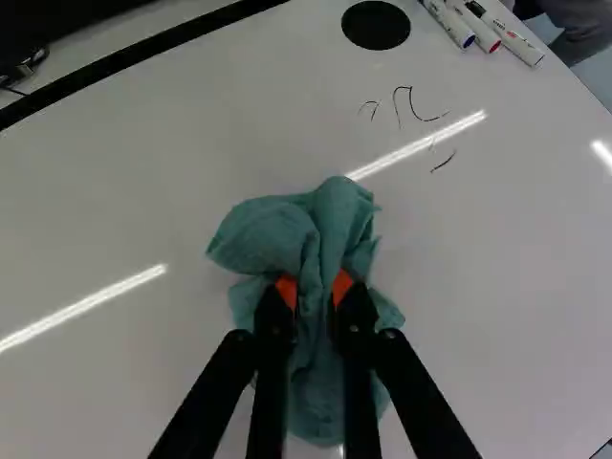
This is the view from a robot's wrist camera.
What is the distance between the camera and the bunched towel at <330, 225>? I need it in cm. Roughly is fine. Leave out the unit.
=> 13
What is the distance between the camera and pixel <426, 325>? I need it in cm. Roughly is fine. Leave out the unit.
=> 21
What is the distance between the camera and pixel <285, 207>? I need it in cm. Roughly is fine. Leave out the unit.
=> 13
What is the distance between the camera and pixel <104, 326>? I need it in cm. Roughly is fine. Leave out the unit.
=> 21
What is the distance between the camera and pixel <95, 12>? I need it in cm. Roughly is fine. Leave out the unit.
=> 28
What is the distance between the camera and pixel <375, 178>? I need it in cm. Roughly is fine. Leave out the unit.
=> 25
